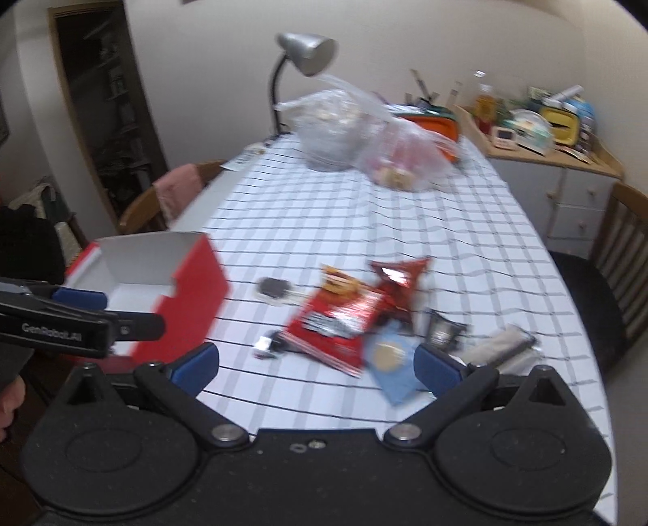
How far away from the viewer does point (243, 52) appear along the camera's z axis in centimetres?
87.2

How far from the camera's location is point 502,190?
58.7cm

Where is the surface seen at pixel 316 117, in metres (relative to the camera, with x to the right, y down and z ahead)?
(-0.004, -0.406, 0.700)

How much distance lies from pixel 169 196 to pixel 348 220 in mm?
634

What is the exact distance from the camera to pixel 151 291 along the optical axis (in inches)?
19.20

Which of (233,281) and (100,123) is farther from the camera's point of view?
(100,123)

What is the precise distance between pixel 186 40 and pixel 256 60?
1.092 feet

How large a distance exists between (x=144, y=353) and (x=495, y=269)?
0.486 meters

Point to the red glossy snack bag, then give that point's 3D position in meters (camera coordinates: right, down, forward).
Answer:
[335, 319], at (0.020, 0.049, 0.338)

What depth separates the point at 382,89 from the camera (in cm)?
91.1

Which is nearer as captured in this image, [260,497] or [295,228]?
[260,497]

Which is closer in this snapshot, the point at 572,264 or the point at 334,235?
the point at 334,235

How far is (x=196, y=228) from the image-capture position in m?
0.633

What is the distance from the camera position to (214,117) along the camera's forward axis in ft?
3.491

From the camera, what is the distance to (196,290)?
371 mm

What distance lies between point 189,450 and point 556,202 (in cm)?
109.0

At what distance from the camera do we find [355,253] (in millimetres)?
489

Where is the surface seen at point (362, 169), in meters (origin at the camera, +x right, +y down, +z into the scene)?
(0.107, -0.259, 0.699)
